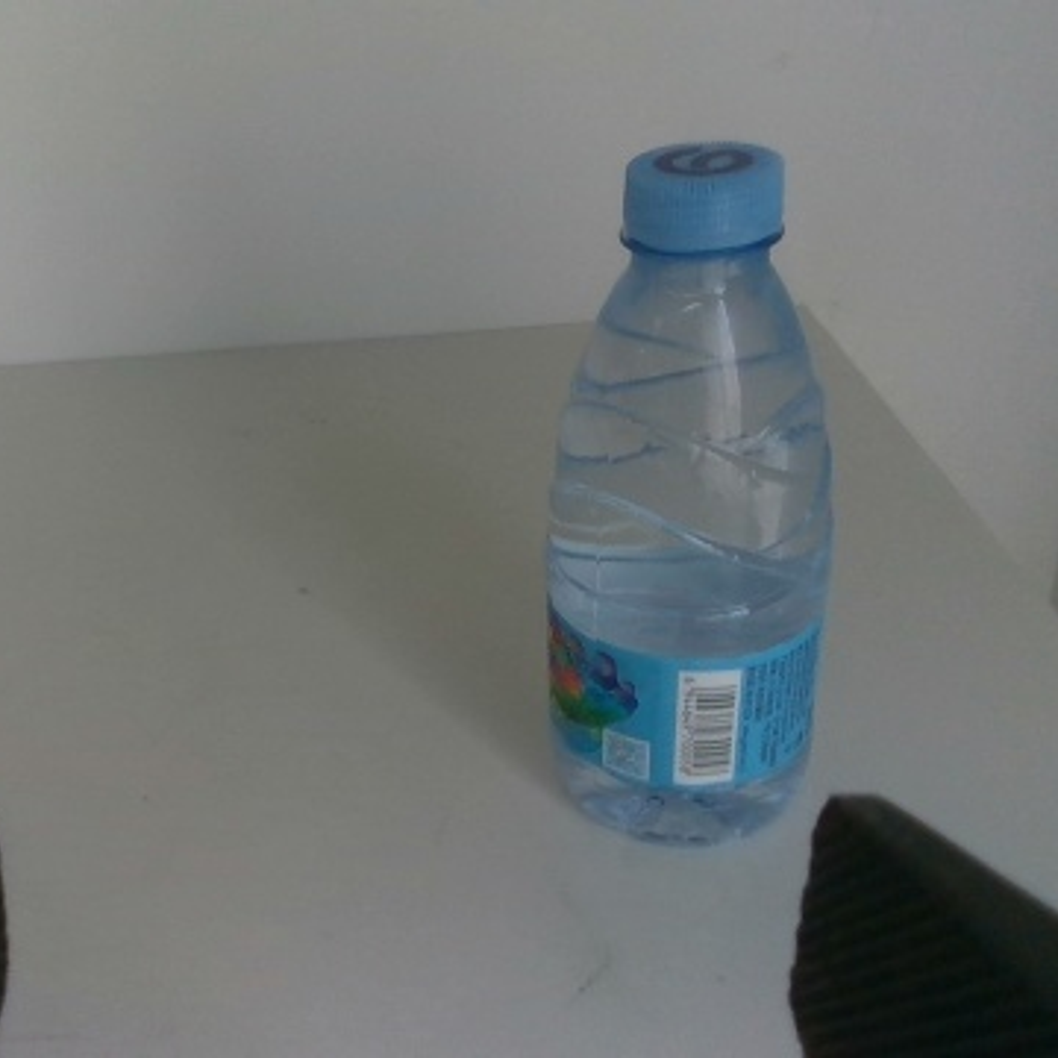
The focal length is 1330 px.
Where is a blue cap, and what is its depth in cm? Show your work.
Position in the image: (703, 192)
Edges: (627, 196), (780, 196)
Apparent span = 780 - 627 = 153 px
Physical span ≈ 3.0 cm
Distance from the camera = focal length × physical span / apparent span = 1330 × 3.0 / 153 = 26.1 cm
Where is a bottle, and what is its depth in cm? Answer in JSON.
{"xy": [692, 486], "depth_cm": 29.3}
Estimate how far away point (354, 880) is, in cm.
34.0
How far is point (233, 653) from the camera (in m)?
0.427
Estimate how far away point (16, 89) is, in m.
0.572
